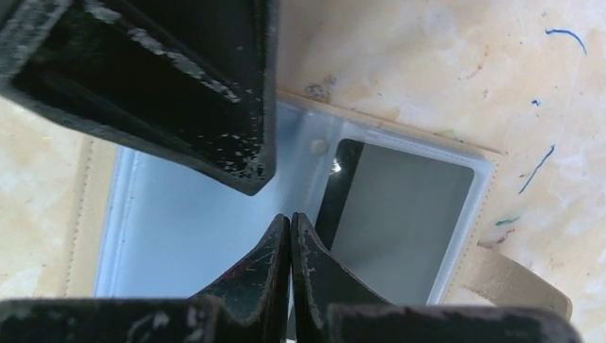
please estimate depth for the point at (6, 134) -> ~13.8 centimeters
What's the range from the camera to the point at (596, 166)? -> ~17.8 centimeters
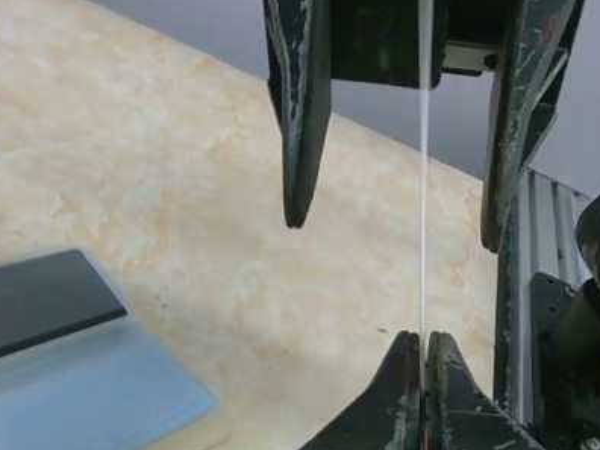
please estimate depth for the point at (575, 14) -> ~18.2 centimeters
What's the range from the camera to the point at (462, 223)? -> ~58.9 centimeters
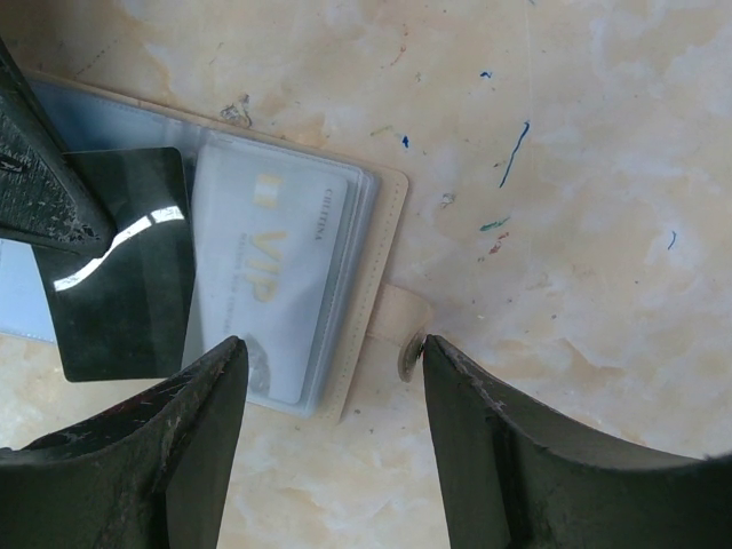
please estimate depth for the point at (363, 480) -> ~20.7 centimeters
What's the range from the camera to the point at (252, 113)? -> ~17.8 centimeters
